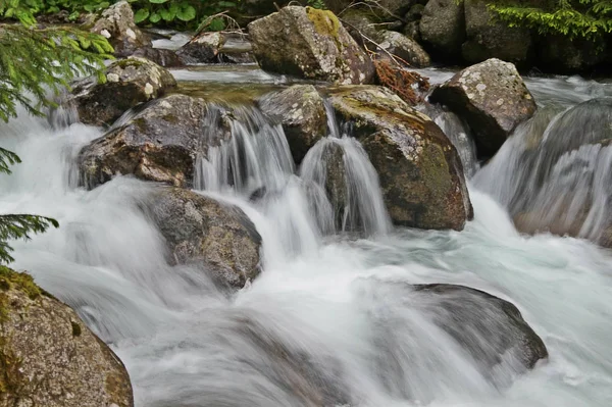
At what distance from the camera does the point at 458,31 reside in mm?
11062

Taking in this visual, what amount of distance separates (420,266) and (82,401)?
12.4 feet

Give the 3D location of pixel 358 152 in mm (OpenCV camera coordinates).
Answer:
(586, -568, 6270)

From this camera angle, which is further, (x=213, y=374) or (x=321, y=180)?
(x=321, y=180)

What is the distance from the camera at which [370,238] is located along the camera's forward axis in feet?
20.1

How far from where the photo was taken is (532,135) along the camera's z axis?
24.3ft

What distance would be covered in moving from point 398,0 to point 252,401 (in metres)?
11.4

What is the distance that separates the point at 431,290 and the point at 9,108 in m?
3.30

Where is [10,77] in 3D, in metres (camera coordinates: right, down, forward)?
(-1.25, -0.54, 2.38)

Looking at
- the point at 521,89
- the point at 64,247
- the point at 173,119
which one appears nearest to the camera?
the point at 64,247

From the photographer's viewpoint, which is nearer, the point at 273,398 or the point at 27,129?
the point at 273,398

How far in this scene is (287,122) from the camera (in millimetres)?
6293

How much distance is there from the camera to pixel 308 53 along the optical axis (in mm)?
7973

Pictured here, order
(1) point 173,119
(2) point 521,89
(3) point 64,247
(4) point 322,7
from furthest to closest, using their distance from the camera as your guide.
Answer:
(4) point 322,7
(2) point 521,89
(1) point 173,119
(3) point 64,247

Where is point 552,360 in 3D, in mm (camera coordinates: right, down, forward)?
(1844, 1176, 4211)

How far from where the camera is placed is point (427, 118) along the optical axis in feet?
21.7

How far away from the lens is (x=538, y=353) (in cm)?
409

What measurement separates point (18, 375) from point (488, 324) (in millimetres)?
3093

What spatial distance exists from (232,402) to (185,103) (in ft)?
11.7

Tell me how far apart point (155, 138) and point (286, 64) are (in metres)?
3.29

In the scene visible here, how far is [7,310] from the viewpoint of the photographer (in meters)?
2.49

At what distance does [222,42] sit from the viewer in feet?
34.7

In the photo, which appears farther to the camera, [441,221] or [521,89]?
[521,89]
